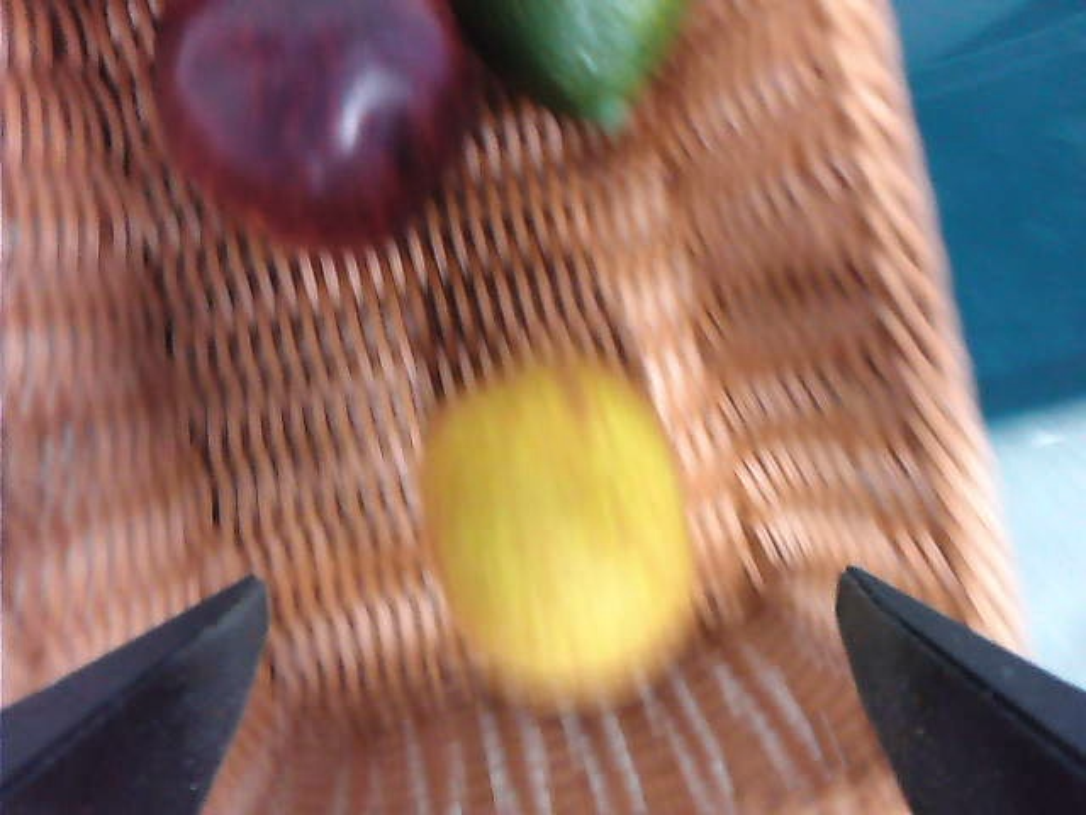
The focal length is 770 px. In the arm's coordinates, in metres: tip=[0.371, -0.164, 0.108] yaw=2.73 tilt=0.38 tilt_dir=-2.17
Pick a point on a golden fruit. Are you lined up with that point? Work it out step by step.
Golden fruit: pixel (559, 528)
Where the gripper would land: (549, 560)
Error right in the picture ≈ 0.002 m
Error up in the picture ≈ 0.006 m
Picture right, in the arm's axes = (cos(yaw), sin(yaw)) = (cos(2.73), sin(2.73)) = (-0.916, 0.400)
Picture up, in the arm's axes = (-sin(yaw), cos(yaw)) = (-0.400, -0.916)
Move = error right * picture right + error up * picture up = 0.002 * (-0.916, 0.400) + 0.006 * (-0.400, -0.916) = (-0.004, -0.005) m
Goal = tip + move = (0.371, -0.164) + (-0.004, -0.005) = (0.367, -0.169) m
Distance to move = sqrt((-0.004)^2 + (-0.005)^2) = 0.006 m
Lined up (within 0.02 m)? 0.006 < 0.02, so yes
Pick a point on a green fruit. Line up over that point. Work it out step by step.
Green fruit: pixel (577, 41)
Where the gripper would land: (549, 560)
Error right in the picture ≈ 0.005 m
Error up in the picture ≈ 0.104 m
Picture right, in the arm's axes = (cos(yaw), sin(yaw)) = (cos(2.73), sin(2.73)) = (-0.916, 0.400)
Picture up, in the arm's axes = (-sin(yaw), cos(yaw)) = (-0.400, -0.916)
Move = error right * picture right + error up * picture up = 0.005 * (-0.916, 0.400) + 0.104 * (-0.400, -0.916) = (-0.046, -0.093) m
Goal = tip + move = (0.371, -0.164) + (-0.046, -0.093) = (0.325, -0.257) m
Distance to move = sqrt((-0.046)^2 + (-0.093)^2) = 0.104 m
Lined up before moving (within 0.02 m)? 0.104 >= 0.02, so no
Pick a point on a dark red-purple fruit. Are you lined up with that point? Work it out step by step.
Dark red-purple fruit: pixel (314, 111)
Where the gripper would land: (549, 560)
Error right in the picture ≈ -0.043 m
Error up in the picture ≈ 0.083 m
Picture right, in the arm's axes = (cos(yaw), sin(yaw)) = (cos(2.73), sin(2.73)) = (-0.916, 0.400)
Picture up, in the arm's axes = (-sin(yaw), cos(yaw)) = (-0.400, -0.916)
Move = error right * picture right + error up * picture up = -0.043 * (-0.916, 0.400) + 0.083 * (-0.400, -0.916) = (0.006, -0.093) m
Goal = tip + move = (0.371, -0.164) + (0.006, -0.093) = (0.377, -0.257) m
Distance to move = sqrt(0.006^2 + (-0.093)^2) = 0.093 m
Lined up (within 0.02 m)? 0.093 >= 0.02, so no
